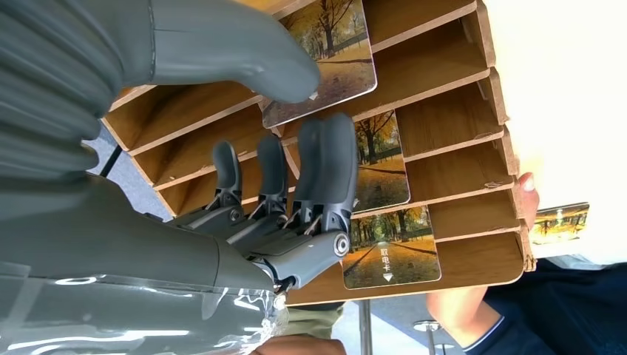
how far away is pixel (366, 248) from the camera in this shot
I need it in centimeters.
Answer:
18.5
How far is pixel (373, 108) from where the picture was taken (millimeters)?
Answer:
144
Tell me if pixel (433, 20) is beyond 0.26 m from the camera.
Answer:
No.
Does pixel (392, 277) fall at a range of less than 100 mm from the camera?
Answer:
No.
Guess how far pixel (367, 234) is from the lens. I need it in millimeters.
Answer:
187
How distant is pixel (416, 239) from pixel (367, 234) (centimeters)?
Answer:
2.8
